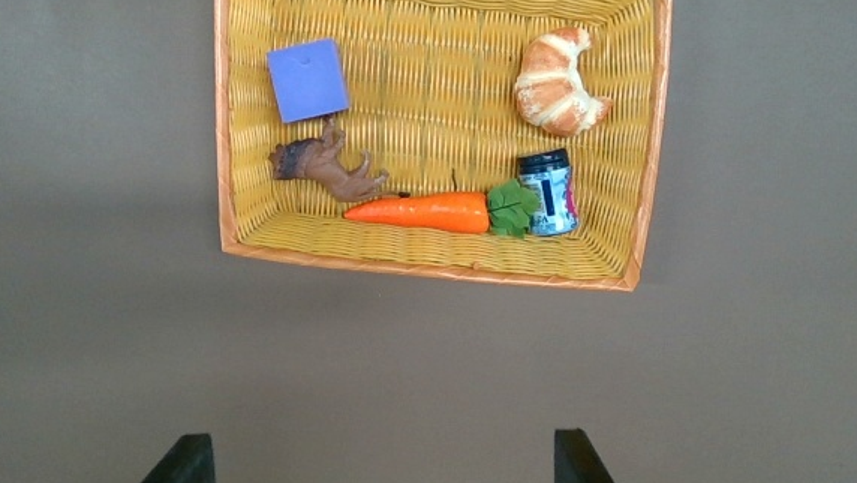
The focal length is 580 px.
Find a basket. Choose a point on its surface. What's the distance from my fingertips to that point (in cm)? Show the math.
Where the fingertips would meet: at (386, 440), depth ≈ 16.4 cm
Basket: at (432, 23), depth ≈ 55.3 cm
Ahead = object depth − fingertip depth = 55.3 − 16.4 = 38.9 cm
Right of the fingertips ≈ 1.8 cm
Down from the fingertips ≈ -25.6 cm
Straight-line distance = √(ahead² + right² + down²) = √(38.9² + 1.8² + (-25.6)²) = 46.6 cm
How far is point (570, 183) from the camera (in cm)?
54.9
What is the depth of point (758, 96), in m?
0.57
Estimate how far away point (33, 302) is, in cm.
60.8
